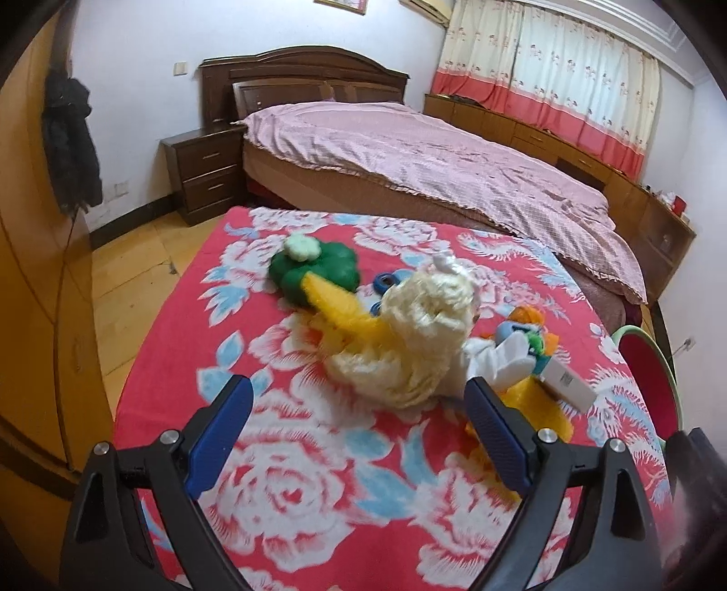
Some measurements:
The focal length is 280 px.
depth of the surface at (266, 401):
18.9cm.
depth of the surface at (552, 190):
99.7cm.
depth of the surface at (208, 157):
119.2cm.
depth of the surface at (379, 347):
18.9cm.
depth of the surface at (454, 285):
16.1cm.
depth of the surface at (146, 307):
91.9cm.
